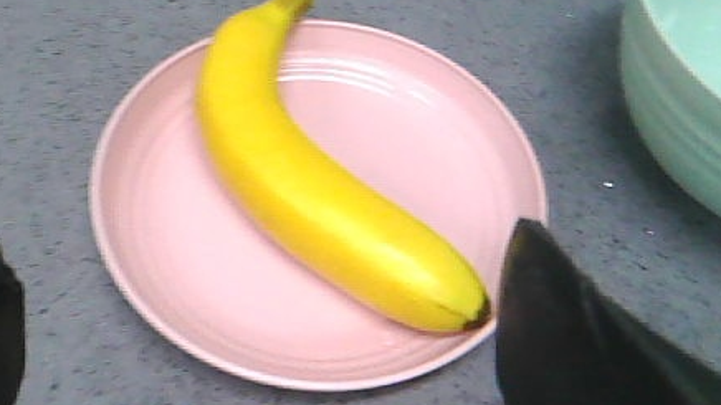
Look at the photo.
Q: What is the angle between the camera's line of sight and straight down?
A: 37°
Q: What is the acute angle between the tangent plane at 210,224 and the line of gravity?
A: 88°
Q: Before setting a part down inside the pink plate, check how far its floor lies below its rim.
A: 25 mm
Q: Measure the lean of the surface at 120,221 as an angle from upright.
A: 45°
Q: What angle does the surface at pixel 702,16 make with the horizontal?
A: 53°
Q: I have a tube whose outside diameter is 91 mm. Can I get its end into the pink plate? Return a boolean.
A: true
